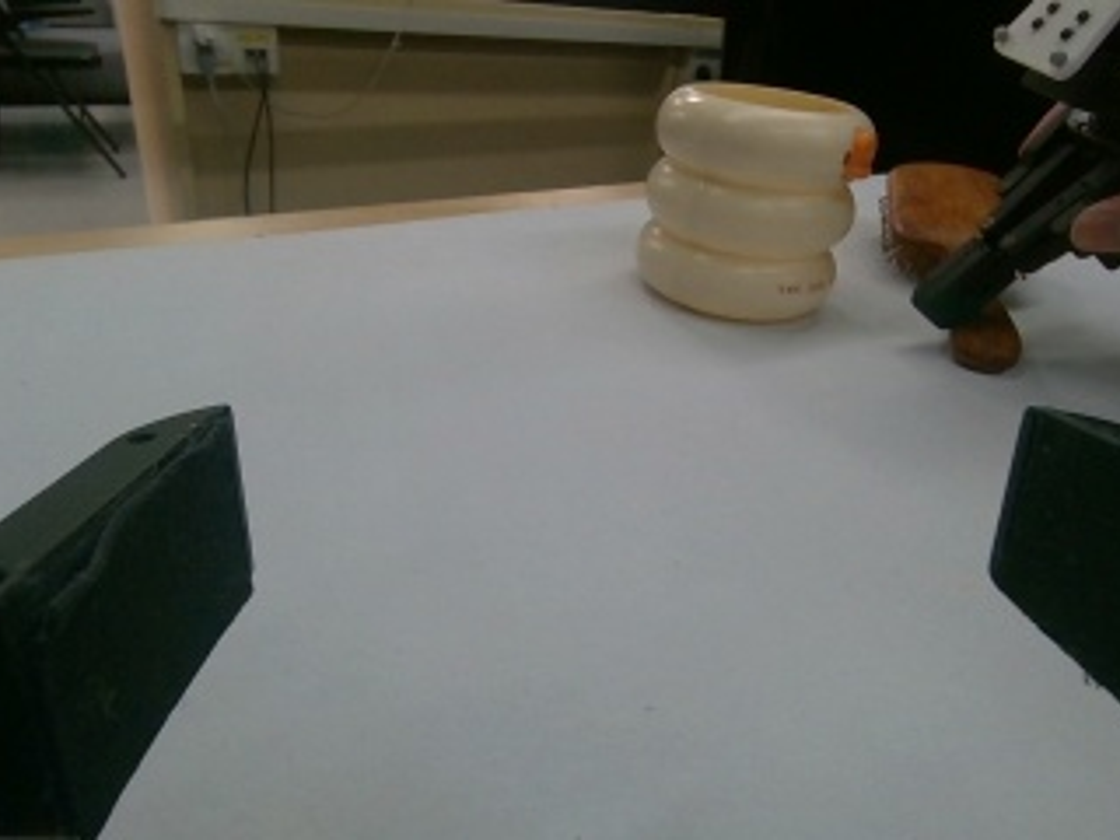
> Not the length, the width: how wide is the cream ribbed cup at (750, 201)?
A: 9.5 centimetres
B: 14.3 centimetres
A
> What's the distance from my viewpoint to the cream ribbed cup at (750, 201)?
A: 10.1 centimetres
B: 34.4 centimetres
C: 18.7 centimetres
B
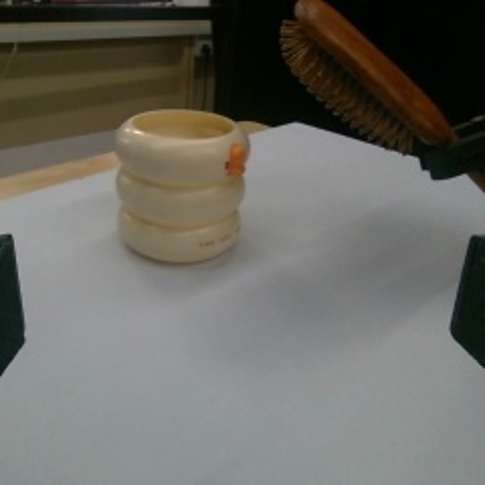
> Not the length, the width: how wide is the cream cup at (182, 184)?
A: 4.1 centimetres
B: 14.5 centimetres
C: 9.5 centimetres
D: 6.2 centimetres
C
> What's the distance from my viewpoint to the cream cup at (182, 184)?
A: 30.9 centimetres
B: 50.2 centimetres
A
